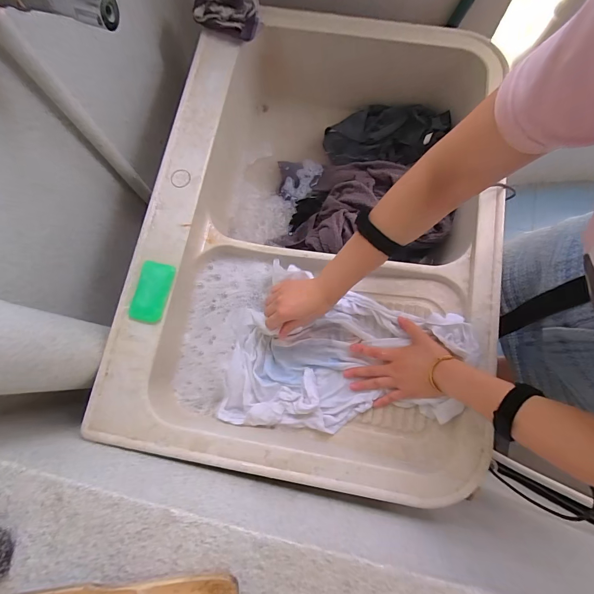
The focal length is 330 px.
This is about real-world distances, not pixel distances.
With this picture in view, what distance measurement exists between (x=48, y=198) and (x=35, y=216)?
35 millimetres

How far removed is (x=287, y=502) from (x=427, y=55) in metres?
0.86

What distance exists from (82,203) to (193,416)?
42.4 centimetres

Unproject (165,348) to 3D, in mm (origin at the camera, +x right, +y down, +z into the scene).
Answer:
(-219, 85, 555)

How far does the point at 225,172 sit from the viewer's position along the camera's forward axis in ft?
2.61

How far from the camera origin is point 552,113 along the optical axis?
9.52 inches

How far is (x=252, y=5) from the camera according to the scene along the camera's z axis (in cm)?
63.1

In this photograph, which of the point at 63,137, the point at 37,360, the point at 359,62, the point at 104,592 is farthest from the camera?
the point at 359,62

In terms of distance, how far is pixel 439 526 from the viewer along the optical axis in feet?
1.62

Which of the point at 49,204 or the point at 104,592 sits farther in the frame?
the point at 49,204

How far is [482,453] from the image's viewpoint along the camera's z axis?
1.587ft

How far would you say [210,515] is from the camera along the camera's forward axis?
1.201ft

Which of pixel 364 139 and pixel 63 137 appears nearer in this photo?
pixel 63 137

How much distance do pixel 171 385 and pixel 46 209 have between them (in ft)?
1.14

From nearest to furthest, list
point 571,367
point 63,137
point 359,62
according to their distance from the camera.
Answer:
point 571,367
point 63,137
point 359,62

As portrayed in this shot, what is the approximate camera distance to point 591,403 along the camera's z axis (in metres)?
0.45

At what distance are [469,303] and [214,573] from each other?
496 mm

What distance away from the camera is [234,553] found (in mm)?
343

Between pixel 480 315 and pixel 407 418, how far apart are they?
20.3 centimetres

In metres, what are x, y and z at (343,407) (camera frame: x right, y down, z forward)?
(0.078, 0.186, 0.562)

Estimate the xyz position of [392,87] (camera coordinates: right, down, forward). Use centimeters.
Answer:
(22.4, -49.1, 77.9)

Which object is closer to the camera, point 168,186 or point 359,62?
point 168,186

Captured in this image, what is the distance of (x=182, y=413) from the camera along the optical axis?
59.1 cm
